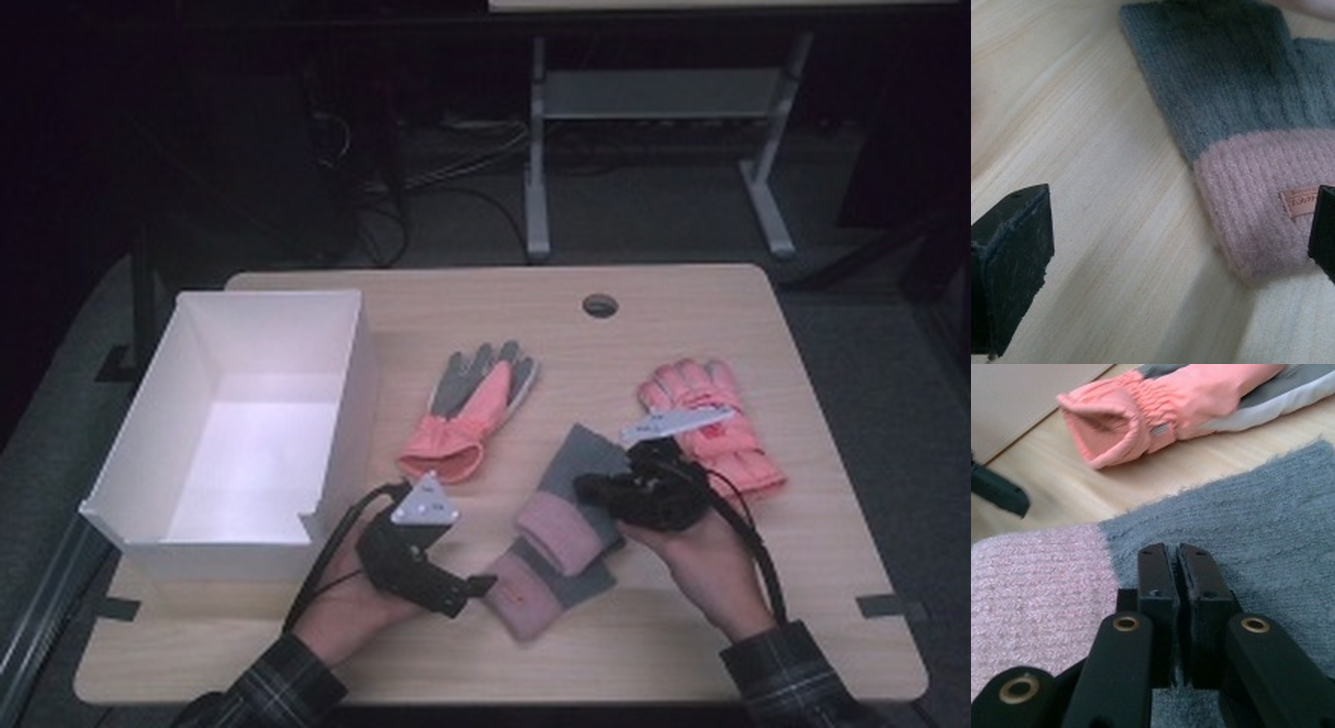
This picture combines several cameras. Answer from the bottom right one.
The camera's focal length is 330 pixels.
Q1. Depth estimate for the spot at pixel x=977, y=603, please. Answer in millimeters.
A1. The depth is 93 mm.

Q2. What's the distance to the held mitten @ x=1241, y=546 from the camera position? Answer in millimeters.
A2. About 123 mm from the camera.

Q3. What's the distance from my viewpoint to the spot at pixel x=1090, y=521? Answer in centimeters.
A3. About 23.0 cm.

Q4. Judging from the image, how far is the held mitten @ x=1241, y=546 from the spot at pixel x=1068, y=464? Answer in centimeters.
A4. About 18.7 cm apart.

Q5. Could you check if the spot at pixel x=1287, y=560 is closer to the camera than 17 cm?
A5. Yes.

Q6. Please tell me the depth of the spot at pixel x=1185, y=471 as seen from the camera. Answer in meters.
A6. Estimated at 0.235 m.

